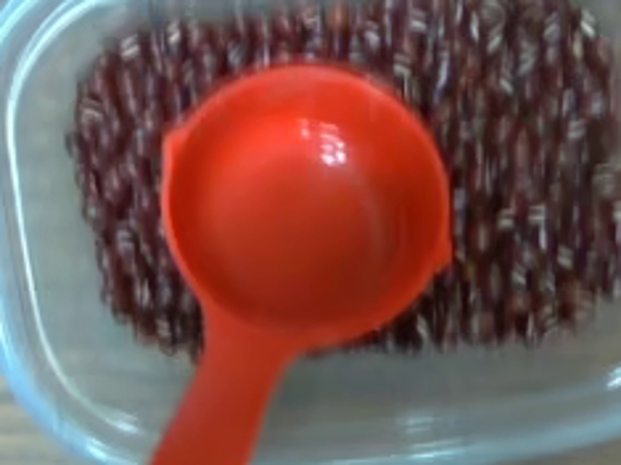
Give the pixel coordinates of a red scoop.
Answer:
[302, 220]

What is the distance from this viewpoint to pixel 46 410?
178 mm

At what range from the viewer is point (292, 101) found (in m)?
0.199

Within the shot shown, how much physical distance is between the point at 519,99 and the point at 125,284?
0.109 meters

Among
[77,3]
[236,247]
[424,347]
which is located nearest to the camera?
[77,3]

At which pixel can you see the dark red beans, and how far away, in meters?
[532, 130], 0.208 meters

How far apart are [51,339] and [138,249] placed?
0.054 m

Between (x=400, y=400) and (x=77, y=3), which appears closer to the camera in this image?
(x=77, y=3)

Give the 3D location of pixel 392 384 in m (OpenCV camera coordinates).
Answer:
(0.023, 0.042, 0.238)

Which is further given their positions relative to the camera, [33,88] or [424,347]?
[424,347]

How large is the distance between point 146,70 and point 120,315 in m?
0.066

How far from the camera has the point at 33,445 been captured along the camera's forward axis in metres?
0.255

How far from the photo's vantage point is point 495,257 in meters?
0.214

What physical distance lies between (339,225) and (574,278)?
6.1cm

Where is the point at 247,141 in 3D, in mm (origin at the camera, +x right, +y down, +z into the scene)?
(-15, -21, 198)

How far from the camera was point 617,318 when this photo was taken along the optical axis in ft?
0.698

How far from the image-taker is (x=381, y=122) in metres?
0.199

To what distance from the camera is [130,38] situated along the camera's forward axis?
205 millimetres

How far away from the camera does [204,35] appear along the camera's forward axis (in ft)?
0.677
